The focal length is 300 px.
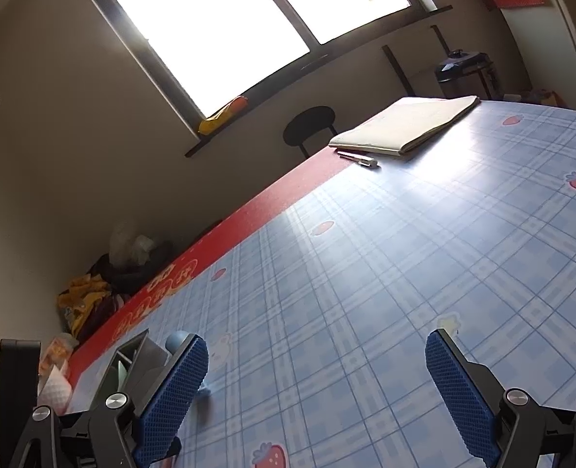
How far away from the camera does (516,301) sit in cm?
12.8

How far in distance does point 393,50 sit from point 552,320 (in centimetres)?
149.4

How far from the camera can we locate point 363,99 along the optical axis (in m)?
1.28

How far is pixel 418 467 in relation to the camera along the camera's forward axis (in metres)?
0.10

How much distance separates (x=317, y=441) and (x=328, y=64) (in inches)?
55.56

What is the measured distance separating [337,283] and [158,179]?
1273mm

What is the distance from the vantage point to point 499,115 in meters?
0.29

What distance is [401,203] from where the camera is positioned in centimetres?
28.1

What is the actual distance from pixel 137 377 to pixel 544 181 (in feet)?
1.43

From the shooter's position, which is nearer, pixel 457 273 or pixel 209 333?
pixel 457 273

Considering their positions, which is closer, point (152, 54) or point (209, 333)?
point (209, 333)

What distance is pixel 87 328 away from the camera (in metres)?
0.85

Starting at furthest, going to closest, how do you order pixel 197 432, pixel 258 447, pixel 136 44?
1. pixel 136 44
2. pixel 197 432
3. pixel 258 447

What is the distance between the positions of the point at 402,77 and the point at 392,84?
0.216 feet

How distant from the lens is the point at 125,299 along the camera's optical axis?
40.81 inches

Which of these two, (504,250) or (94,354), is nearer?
(504,250)

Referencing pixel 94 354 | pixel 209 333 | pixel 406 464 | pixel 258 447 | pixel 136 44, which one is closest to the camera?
pixel 406 464

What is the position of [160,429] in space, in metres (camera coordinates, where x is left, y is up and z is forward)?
(0.039, -0.055, 0.068)

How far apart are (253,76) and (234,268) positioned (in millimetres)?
1242

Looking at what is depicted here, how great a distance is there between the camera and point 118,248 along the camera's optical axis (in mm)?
1162

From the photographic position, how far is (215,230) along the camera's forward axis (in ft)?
2.18

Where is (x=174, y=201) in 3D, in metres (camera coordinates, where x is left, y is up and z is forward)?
(0.533, 0.158, 1.345)

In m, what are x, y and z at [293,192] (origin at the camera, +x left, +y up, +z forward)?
(-0.008, 0.072, 0.517)
